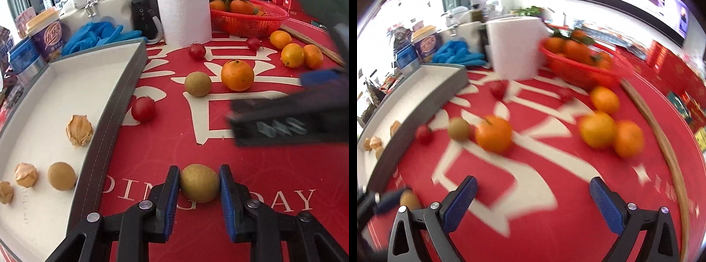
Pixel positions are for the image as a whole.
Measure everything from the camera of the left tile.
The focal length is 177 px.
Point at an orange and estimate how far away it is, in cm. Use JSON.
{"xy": [237, 75], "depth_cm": 16.5}
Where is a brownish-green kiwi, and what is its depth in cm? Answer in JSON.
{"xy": [200, 183], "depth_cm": 10.3}
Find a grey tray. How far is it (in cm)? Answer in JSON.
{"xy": [111, 115], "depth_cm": 14.4}
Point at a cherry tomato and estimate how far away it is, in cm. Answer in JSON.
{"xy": [143, 109], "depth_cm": 15.5}
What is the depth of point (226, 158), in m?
0.138
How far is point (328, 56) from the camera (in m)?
0.244
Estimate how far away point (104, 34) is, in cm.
25.3
